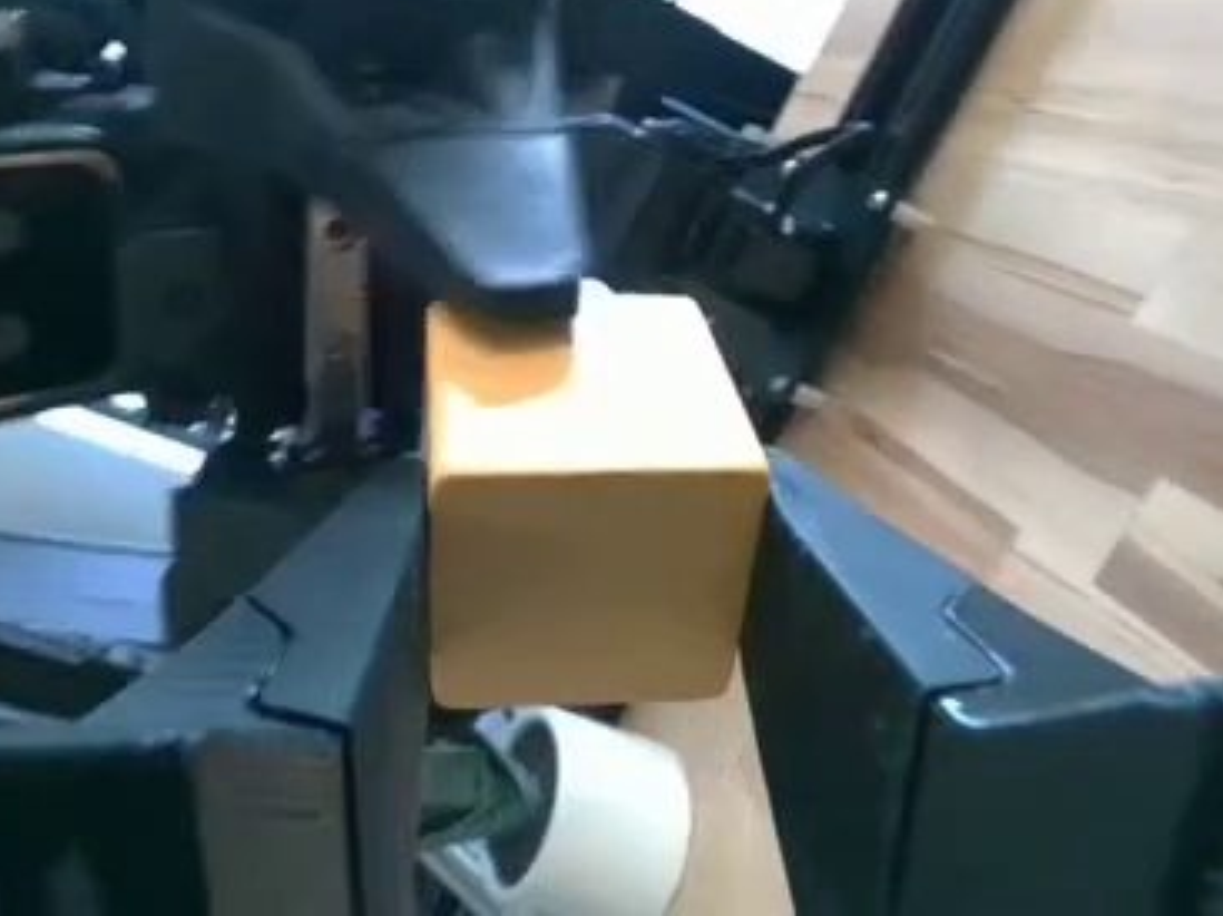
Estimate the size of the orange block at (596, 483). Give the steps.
Physical size ≈ 4.2 cm
Endpoints: (592, 295), (601, 700)
Size in the image = √((601 − 592)² + (700 − 295)²) = 405 px
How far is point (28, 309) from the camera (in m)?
0.159
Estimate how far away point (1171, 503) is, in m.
0.366
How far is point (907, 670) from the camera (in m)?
0.065
